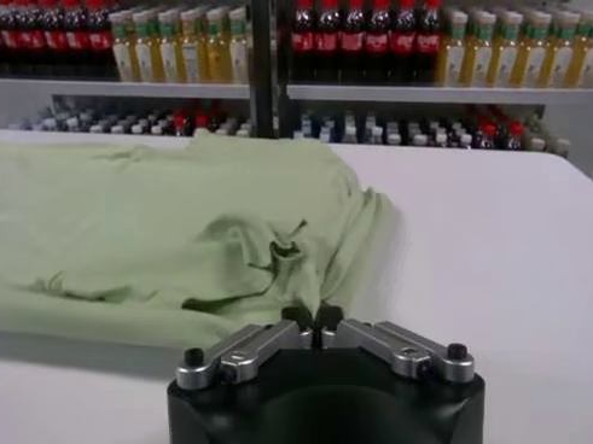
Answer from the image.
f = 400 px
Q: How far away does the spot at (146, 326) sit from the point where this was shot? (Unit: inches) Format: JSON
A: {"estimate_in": 9.0}
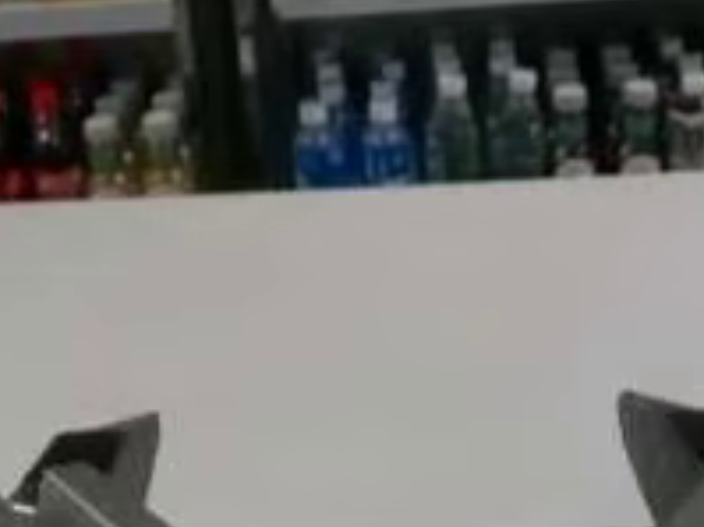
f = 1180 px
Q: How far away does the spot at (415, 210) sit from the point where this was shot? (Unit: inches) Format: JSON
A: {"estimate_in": 23.2}
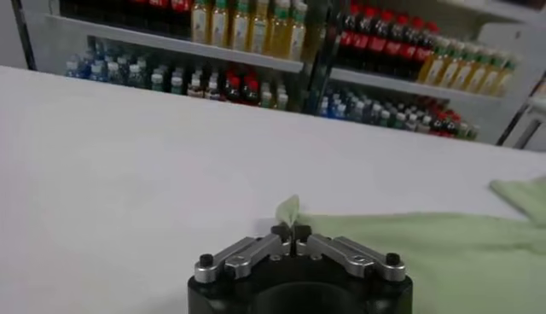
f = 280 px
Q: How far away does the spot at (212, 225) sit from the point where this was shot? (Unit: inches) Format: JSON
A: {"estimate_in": 8.7}
